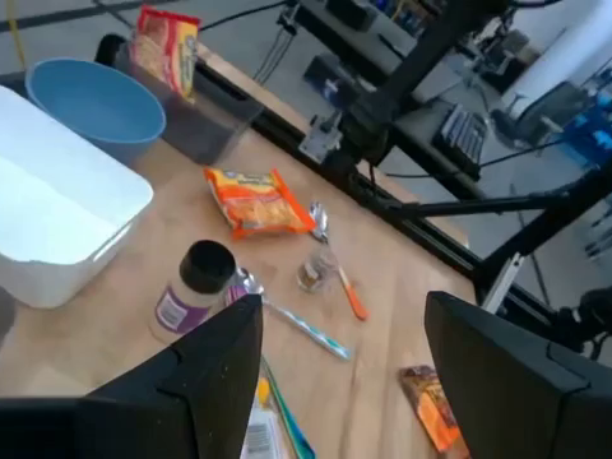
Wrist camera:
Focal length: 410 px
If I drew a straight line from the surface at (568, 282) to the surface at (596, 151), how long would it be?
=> 1.80 metres
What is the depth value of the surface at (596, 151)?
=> 4.39 metres
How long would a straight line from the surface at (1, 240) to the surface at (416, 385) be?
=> 0.49 metres
